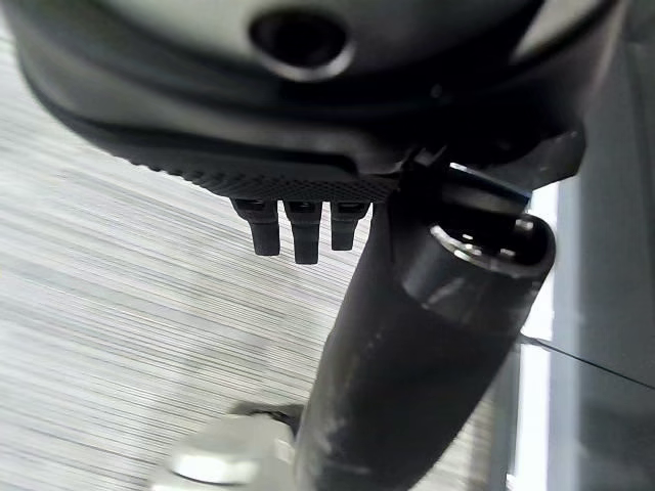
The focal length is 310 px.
Of the two, pixel x=359, y=191 and pixel x=131, y=360, the one nearest the camera is pixel x=359, y=191.
Pixel x=69, y=323 sits 52.6 centimetres from the camera.
Of pixel x=151, y=254 and pixel x=385, y=426, the one in front from the camera's view is pixel x=385, y=426.
Pixel x=239, y=363 has a depth from the camera of 56.9 centimetres.
The camera sees pixel x=89, y=426 at a depth of 49.9 centimetres.
